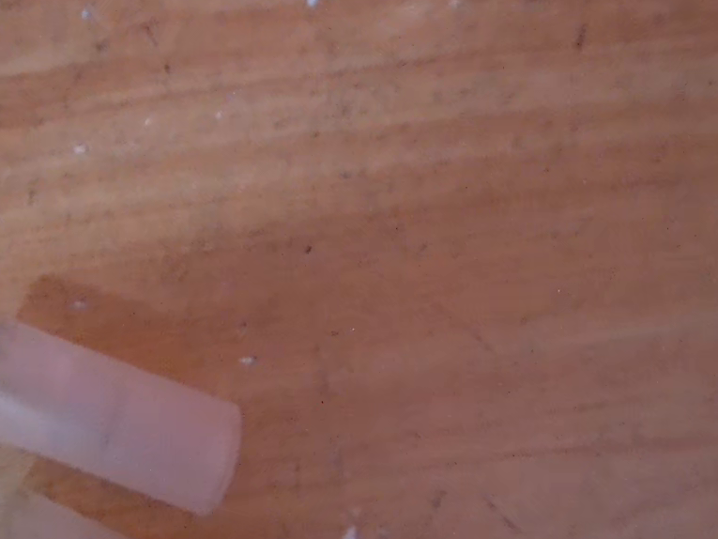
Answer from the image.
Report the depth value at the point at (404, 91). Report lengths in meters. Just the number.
0.104
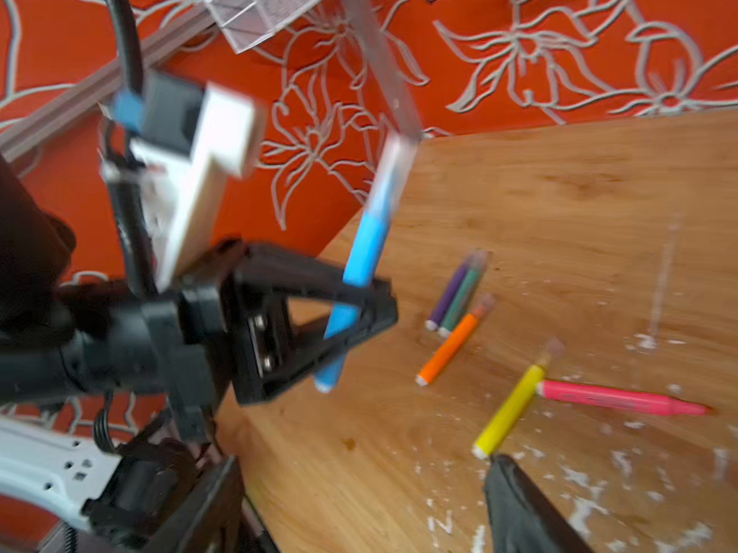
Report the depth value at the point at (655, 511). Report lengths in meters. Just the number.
0.277
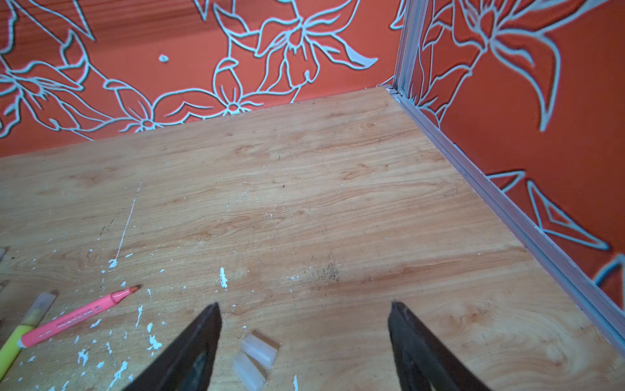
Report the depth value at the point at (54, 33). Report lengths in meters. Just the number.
0.444
